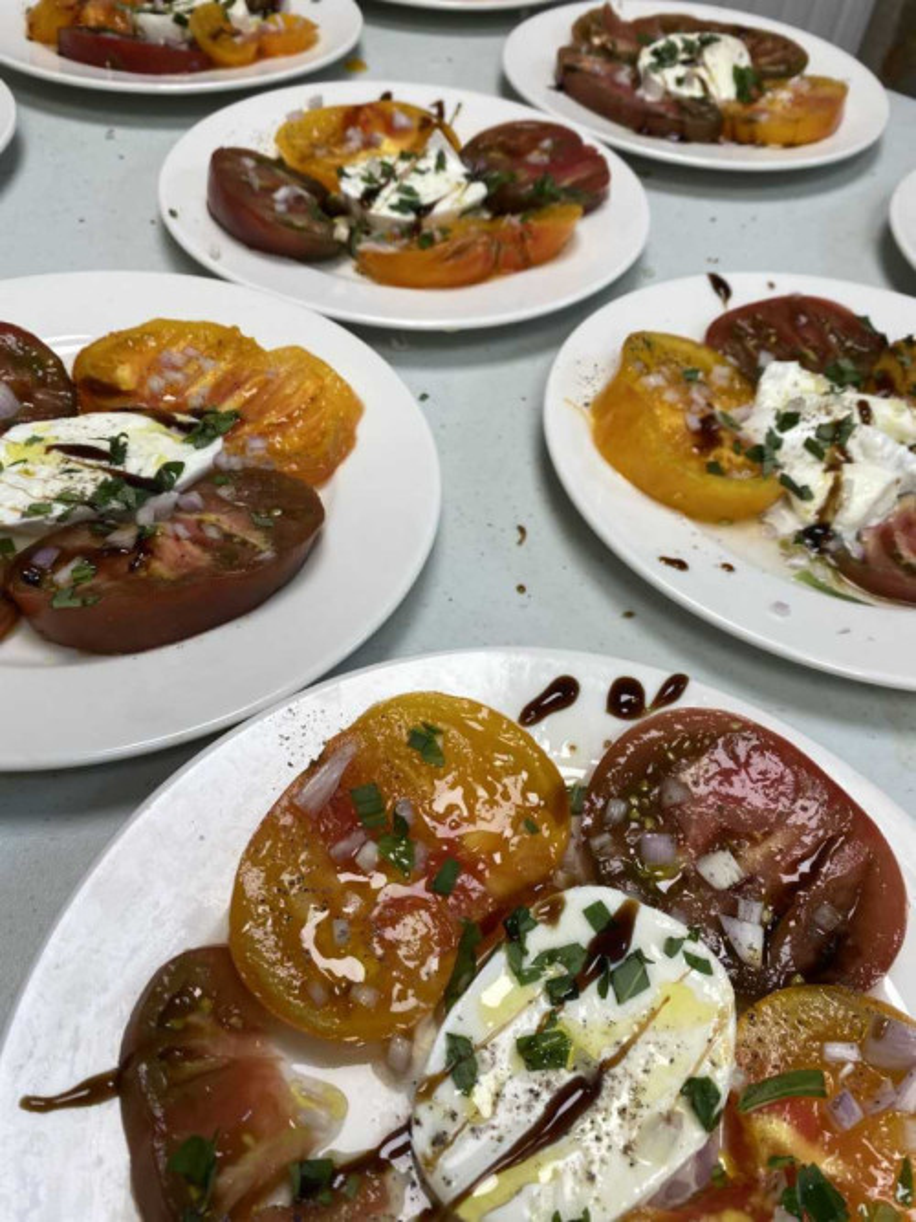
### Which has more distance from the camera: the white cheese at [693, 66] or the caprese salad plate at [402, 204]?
white cheese

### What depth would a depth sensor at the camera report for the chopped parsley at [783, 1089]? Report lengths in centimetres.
42

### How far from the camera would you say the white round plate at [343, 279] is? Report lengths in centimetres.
66

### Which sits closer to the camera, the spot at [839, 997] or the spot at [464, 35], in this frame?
spot at [839, 997]

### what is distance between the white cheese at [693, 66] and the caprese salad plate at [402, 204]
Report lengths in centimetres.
22

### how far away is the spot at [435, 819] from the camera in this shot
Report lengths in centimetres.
45

